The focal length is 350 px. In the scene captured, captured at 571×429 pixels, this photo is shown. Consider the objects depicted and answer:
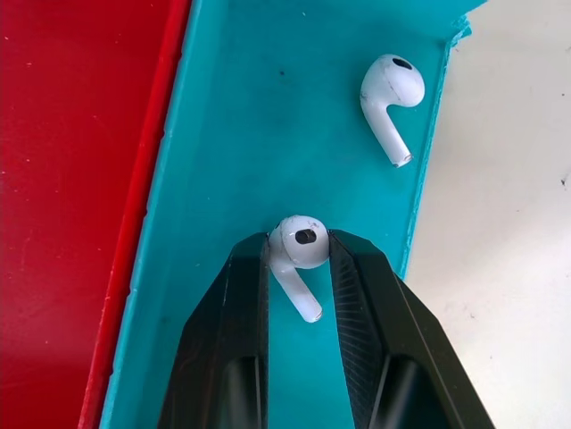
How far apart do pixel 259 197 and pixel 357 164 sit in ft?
0.123

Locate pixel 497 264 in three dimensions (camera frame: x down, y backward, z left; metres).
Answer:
(0.020, -0.141, -0.088)

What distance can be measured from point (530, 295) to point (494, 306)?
0.056 ft

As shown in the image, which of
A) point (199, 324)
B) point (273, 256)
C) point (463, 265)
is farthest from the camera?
point (463, 265)

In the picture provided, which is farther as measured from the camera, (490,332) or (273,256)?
(490,332)

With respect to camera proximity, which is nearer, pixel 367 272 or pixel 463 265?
pixel 367 272

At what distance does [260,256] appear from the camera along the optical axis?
8.0cm

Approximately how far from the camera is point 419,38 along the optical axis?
13.1 cm

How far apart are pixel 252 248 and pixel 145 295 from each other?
2.9 centimetres

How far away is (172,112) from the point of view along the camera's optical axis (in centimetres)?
8.0

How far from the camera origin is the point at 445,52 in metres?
0.135

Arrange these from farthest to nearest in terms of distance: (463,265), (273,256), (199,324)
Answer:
1. (463,265)
2. (273,256)
3. (199,324)

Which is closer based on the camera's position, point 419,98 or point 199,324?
point 199,324

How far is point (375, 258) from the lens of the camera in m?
0.076

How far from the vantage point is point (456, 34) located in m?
0.134

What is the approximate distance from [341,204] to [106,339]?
0.271ft

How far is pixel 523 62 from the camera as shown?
14.5 cm

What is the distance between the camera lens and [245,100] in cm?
12.1

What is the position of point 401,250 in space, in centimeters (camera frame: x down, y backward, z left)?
(1.3, -13.0, -4.5)

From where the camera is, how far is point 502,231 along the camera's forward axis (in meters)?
0.142

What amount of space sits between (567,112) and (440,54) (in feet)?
0.214

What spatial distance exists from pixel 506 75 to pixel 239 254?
0.137m

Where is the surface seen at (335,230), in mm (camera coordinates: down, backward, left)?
(4, -98, -15)
